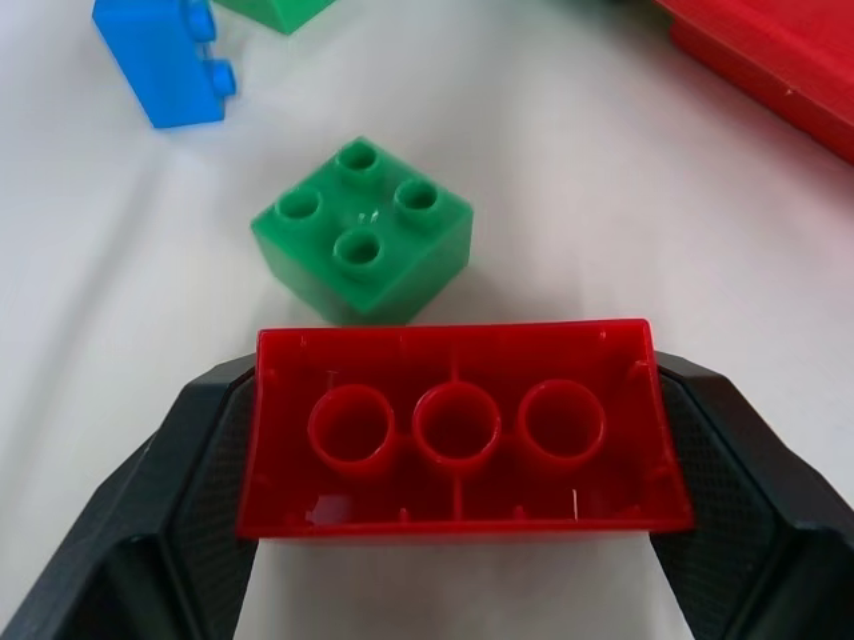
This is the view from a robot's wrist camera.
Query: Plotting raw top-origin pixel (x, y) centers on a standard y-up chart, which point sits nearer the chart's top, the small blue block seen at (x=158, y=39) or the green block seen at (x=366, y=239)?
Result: the green block
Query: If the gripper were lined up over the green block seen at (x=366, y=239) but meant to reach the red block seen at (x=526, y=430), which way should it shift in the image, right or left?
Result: right
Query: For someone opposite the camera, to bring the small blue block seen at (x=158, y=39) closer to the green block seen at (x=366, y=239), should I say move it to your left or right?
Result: left
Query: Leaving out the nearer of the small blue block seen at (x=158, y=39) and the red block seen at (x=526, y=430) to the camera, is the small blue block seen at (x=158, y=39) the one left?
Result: yes
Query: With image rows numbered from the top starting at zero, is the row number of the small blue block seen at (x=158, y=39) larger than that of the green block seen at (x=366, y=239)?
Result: no
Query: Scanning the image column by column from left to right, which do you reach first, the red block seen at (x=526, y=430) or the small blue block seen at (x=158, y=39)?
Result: the small blue block
